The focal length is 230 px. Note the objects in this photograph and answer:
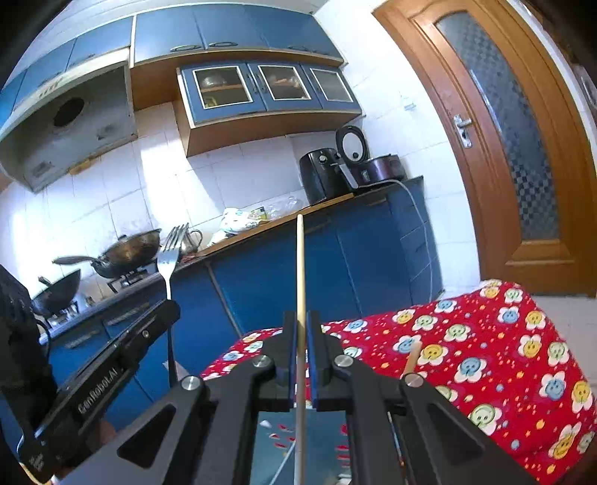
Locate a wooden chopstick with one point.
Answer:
(299,261)

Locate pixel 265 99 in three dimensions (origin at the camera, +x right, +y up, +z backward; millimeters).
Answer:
(-166, 786, -917)

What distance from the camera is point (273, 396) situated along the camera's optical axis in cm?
6.7

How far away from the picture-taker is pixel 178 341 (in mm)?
569

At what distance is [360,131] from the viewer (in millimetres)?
1315

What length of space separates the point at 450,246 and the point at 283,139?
1.245 m

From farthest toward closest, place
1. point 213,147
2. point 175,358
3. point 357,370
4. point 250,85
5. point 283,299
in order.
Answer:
point 213,147, point 250,85, point 283,299, point 175,358, point 357,370

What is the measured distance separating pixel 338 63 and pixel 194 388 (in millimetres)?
1795

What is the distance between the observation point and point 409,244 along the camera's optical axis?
1108 millimetres

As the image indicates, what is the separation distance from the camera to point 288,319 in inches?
4.40

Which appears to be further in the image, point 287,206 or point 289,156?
point 289,156

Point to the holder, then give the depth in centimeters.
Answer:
(325,433), 12.2 centimeters

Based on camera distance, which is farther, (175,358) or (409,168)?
(409,168)

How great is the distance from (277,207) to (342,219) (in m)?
0.502

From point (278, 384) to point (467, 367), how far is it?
23.9 centimetres

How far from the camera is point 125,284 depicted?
663 millimetres

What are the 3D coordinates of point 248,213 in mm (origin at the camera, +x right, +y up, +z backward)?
(-181, 161, -790)

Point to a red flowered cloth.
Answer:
(504, 366)

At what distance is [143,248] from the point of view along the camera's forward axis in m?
0.676

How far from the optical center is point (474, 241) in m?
1.040
